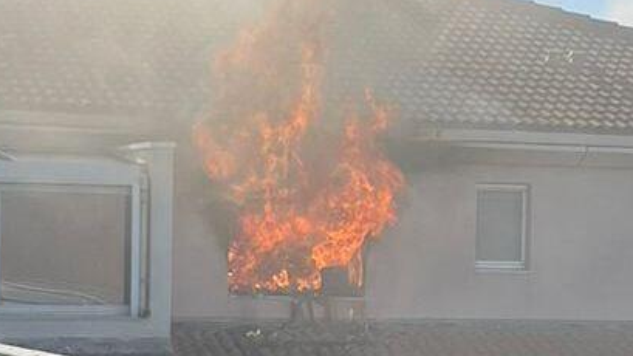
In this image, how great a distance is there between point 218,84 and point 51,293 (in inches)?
152

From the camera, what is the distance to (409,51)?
920 inches

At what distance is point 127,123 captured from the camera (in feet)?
64.6

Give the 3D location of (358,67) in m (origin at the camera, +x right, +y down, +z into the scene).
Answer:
(0.56, -1.49, 22.28)

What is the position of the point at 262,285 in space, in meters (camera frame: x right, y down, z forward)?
(-0.66, 1.31, 20.19)

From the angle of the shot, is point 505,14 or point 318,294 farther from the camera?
point 505,14

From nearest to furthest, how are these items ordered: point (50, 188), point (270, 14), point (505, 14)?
point (50, 188) < point (270, 14) < point (505, 14)

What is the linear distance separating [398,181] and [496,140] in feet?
4.66

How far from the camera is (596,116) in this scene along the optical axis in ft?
72.1

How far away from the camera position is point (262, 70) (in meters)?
19.9

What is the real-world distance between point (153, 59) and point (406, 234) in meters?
4.00

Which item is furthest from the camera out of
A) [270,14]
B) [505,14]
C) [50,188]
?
[505,14]

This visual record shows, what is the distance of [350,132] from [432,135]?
4.25 ft

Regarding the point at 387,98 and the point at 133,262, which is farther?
the point at 387,98

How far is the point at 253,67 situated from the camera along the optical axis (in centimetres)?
2002

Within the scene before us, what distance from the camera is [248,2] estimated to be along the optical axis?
2451 centimetres

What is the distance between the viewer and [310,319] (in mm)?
20274

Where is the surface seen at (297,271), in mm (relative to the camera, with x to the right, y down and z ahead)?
(-224, 1131, 19998)

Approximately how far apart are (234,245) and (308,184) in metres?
1.23

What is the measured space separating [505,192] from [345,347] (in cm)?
366

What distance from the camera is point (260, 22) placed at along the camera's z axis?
21179mm

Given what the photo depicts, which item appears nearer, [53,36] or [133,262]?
[133,262]

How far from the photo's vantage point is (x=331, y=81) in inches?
838
